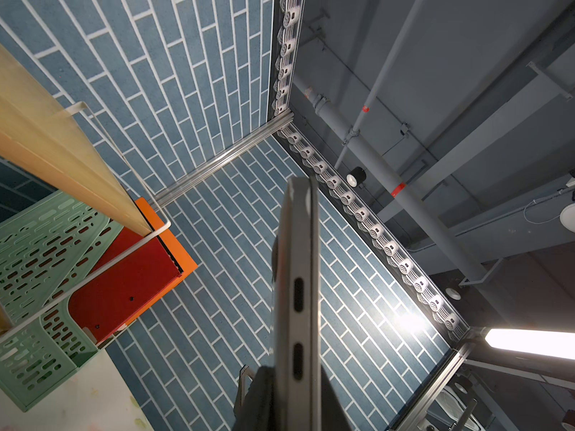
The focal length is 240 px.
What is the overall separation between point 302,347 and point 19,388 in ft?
1.899

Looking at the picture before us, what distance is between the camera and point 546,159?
1529 millimetres

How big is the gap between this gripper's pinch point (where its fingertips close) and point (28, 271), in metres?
0.522

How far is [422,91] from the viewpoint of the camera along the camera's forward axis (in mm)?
1892

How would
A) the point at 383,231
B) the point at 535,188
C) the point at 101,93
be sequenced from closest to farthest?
1. the point at 101,93
2. the point at 383,231
3. the point at 535,188

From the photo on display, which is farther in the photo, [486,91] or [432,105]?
[432,105]

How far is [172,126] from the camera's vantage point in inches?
26.57

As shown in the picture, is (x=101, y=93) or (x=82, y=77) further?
(x=101, y=93)

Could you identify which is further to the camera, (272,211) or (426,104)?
(426,104)

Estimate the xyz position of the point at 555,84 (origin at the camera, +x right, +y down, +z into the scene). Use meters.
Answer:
(1.219, -0.556, 1.124)

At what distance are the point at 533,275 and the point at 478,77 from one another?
156.6 centimetres

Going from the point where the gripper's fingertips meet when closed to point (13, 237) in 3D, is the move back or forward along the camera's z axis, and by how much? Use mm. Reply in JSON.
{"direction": "forward", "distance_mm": 304}

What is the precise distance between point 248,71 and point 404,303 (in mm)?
845

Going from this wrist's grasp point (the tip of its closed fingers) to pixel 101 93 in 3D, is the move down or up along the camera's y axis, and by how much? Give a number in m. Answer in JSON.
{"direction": "up", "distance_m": 0.280}

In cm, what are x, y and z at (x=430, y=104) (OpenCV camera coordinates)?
(110.3, -79.2, 189.6)

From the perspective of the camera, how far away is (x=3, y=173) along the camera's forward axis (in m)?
0.473

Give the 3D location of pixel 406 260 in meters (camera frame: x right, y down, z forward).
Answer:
(0.414, 0.151, 0.828)

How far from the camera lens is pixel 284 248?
0.069m

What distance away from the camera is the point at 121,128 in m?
0.578

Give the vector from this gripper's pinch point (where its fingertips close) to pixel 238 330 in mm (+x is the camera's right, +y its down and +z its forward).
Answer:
(-155, 282, 645)

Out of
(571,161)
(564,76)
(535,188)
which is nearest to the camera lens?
(564,76)

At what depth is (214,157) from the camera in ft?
2.926

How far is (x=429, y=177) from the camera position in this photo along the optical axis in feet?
6.301

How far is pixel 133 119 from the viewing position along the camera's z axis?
1.915ft

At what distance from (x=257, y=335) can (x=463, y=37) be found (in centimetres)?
197.4

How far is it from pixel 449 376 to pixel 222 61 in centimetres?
106.1

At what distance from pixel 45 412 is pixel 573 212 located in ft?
6.985
